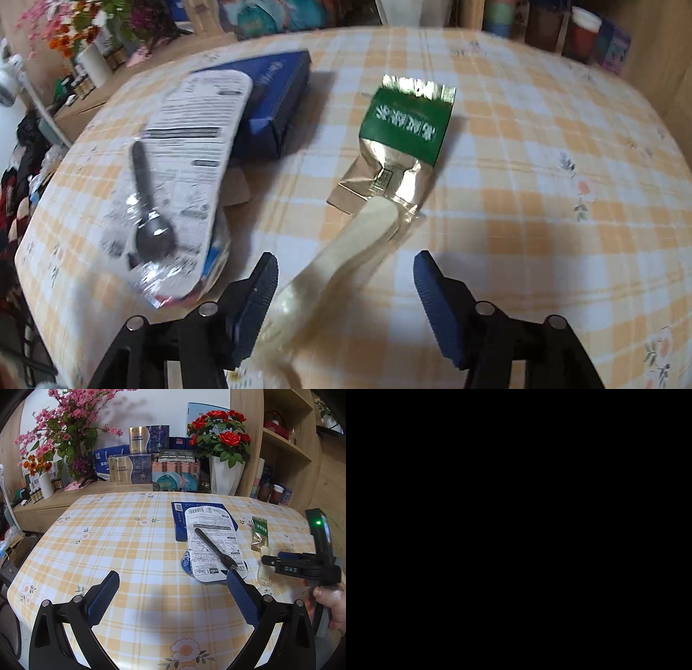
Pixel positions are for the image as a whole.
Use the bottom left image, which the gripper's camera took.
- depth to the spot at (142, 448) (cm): 59.5
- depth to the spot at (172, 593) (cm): 20.4
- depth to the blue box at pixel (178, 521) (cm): 29.5
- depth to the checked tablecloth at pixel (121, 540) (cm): 29.7
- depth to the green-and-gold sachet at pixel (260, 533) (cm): 29.4
